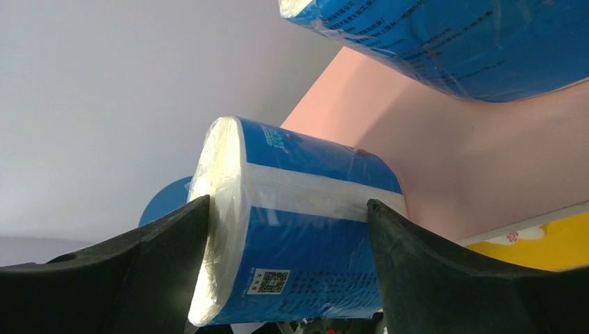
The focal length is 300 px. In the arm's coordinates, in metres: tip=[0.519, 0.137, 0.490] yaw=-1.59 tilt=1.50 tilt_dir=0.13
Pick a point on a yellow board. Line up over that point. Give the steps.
Yellow board: pixel (559, 252)
Going straight down, the gripper lands at: (288, 203)
Error right in the image ≈ 0.018 m
Error up in the image ≈ -0.005 m
Image right, in the arm's axes = (cos(yaw), sin(yaw)) = (cos(-1.59), sin(-1.59)) = (-0.019, -1.000)
Image up, in the arm's axes = (-sin(yaw), cos(yaw)) = (1.000, -0.019)
Move = error right × image right + error up × image up = 0.018 × (-0.019, -1.000) + (-0.005) × (1.000, -0.019) = (-0.005, -0.018) m
Goal = tip + move = (0.519, 0.137) + (-0.005, -0.018) = (0.514, 0.119) m
Length of the move = √((-0.005)² + (-0.018)²) = 0.019 m
Lined up before moving (within 0.02 m)? 0.019 < 0.02, so yes
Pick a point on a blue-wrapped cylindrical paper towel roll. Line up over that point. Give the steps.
Blue-wrapped cylindrical paper towel roll: pixel (291, 184)
Going straight down, the gripper lands at: (288, 203)
Error right in the image ≈ 0.022 m
Error up in the image ≈ -0.002 m
Image right, in the arm's axes = (cos(yaw), sin(yaw)) = (cos(-1.59), sin(-1.59)) = (-0.019, -1.000)
Image up, in the arm's axes = (-sin(yaw), cos(yaw)) = (1.000, -0.019)
Move = error right × image right + error up × image up = 0.022 × (-0.019, -1.000) + (-0.002) × (1.000, -0.019) = (-0.002, -0.022) m
Goal = tip + move = (0.519, 0.137) + (-0.002, -0.022) = (0.517, 0.115) m
Length of the move = √((-0.002)² + (-0.022)²) = 0.022 m
Lined up before moving (within 0.02 m)? 0.022 ≥ 0.02, so no
